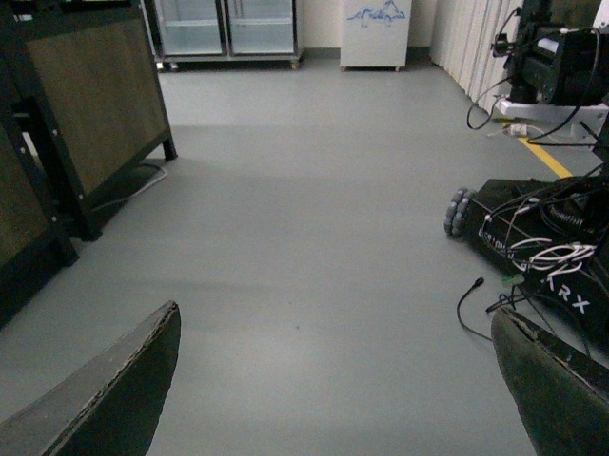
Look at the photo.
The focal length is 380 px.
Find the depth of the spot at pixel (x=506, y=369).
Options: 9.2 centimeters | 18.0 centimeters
9.2 centimeters
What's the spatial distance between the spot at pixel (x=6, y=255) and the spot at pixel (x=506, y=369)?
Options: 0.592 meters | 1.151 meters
1.151 meters
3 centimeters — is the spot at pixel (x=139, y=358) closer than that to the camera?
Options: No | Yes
No
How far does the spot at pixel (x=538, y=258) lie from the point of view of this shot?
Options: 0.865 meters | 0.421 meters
0.865 meters
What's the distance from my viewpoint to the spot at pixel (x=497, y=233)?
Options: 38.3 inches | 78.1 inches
38.3 inches
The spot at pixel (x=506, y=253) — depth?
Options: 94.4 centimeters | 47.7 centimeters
94.4 centimeters
